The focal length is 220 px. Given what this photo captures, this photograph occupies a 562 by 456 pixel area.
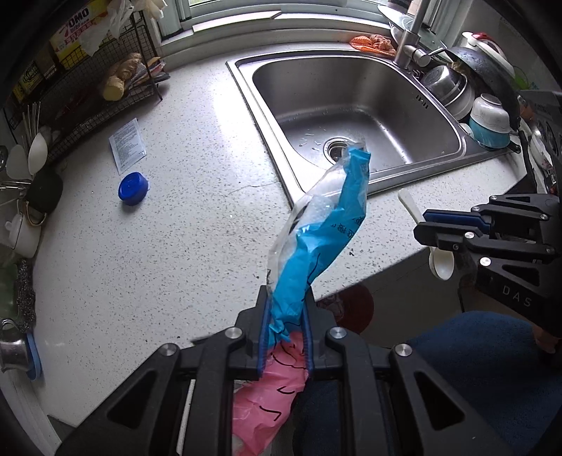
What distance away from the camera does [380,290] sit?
2.881 ft

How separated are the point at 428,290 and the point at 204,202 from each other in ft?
3.60

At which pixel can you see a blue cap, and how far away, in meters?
[133, 188], 0.216 meters

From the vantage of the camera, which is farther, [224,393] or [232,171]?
[232,171]

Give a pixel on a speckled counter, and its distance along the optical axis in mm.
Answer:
(140, 263), 206 mm

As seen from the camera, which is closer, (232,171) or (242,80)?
(232,171)

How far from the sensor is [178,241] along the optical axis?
0.704 ft

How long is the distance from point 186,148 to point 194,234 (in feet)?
0.42

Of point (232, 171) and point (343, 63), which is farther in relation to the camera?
point (343, 63)

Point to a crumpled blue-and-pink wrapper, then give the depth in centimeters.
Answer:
(323, 239), 9.8 centimeters

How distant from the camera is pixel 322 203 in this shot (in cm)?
9.9

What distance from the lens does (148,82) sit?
0.835ft

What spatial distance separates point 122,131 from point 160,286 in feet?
0.91

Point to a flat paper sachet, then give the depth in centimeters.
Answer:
[127, 145], 25.2 centimeters

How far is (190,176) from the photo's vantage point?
241 millimetres

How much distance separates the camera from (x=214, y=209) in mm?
226

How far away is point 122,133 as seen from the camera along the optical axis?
0.840 feet

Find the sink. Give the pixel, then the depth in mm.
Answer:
(245, 91), 289 mm

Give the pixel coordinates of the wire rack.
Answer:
(87,105)

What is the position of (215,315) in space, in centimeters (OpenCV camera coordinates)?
(-6.7, 8.0, 19.2)

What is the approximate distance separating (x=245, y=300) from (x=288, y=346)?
111mm

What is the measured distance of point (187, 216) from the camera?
0.22 meters

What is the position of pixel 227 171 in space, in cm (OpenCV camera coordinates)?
(-6.7, -7.5, 24.2)
